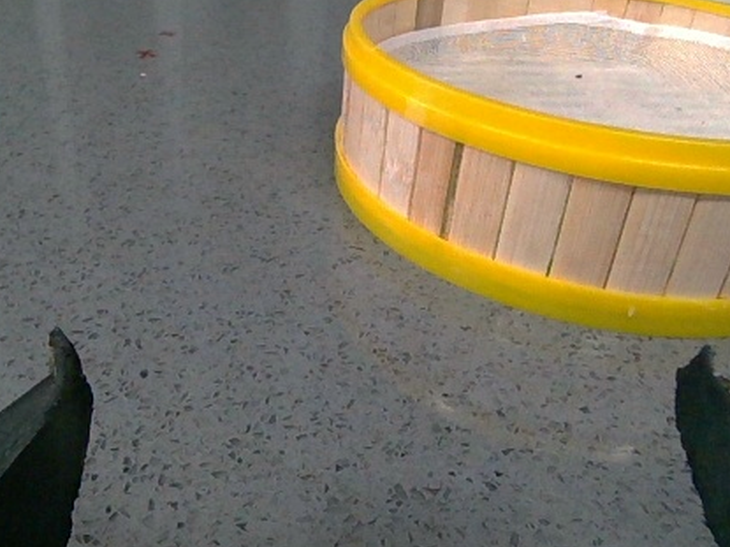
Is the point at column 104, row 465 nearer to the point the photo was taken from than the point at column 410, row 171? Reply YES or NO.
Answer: YES
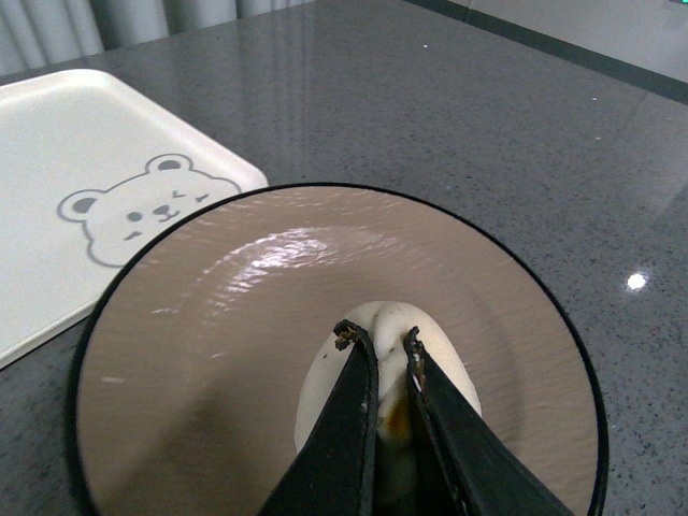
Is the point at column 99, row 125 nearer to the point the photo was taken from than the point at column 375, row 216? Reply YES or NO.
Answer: NO
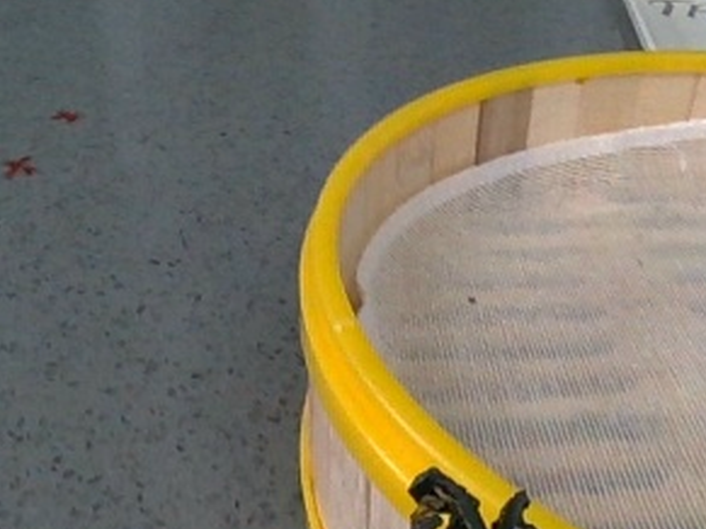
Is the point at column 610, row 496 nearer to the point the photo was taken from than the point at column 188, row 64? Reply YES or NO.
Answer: YES
